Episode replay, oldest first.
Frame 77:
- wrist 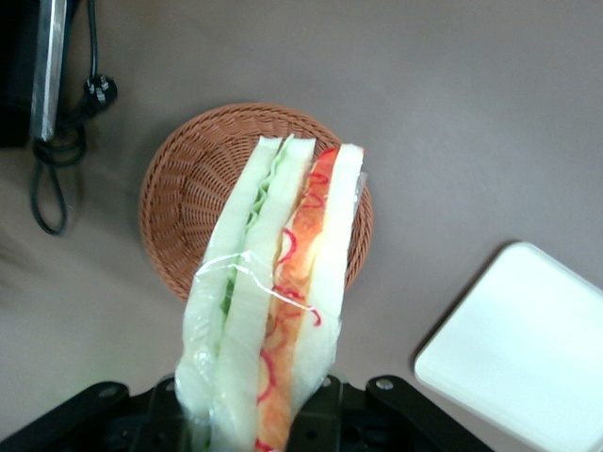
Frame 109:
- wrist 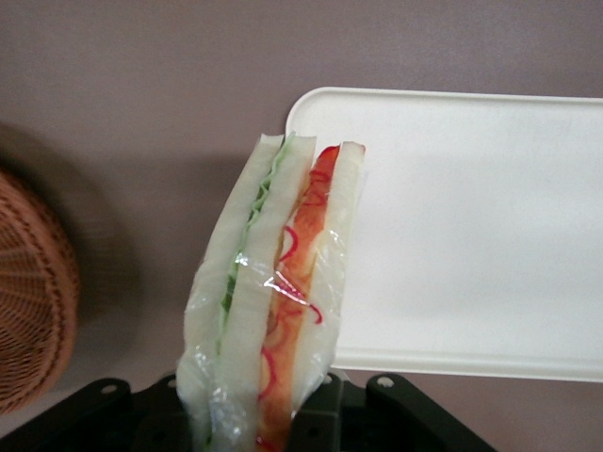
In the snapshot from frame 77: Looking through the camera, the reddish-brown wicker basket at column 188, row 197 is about 0.498m away.
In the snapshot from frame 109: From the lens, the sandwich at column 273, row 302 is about 0.127m away.
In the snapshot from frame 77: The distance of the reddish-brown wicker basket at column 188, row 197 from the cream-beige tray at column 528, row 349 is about 0.568m.
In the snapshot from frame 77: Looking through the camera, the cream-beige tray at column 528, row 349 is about 0.574m away.
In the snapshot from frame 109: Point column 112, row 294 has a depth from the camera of 0.372m.
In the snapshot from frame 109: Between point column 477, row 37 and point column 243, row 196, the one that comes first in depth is point column 243, row 196.
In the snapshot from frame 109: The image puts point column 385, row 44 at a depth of 0.291m.
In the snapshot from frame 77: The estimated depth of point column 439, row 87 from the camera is 0.475m.
